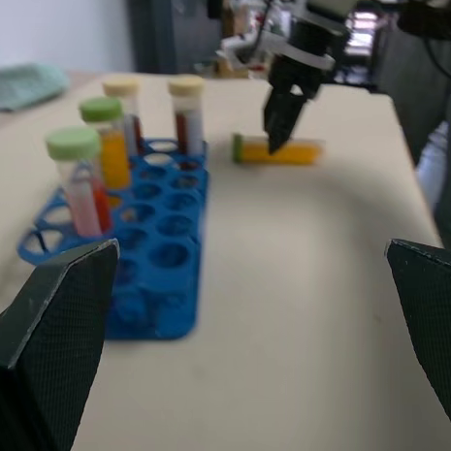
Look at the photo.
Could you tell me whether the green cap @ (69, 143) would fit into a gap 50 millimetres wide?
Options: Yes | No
Yes
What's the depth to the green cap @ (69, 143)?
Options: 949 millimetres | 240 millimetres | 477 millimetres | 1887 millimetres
240 millimetres
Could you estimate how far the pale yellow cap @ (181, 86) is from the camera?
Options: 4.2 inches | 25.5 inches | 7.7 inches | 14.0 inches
14.0 inches
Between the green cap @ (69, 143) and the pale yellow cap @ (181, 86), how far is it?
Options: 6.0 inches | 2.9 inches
6.0 inches
